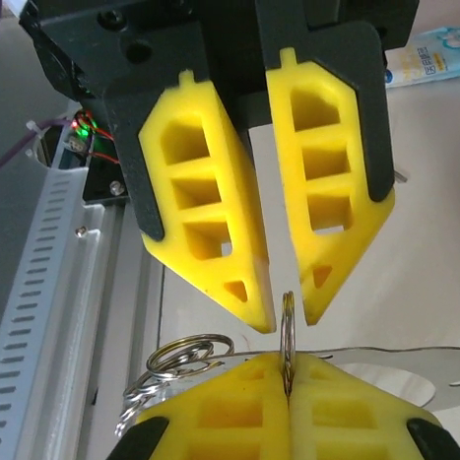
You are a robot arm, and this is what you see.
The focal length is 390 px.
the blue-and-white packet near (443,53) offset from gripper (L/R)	16.6 centimetres to the right
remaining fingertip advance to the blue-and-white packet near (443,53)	38.5 centimetres
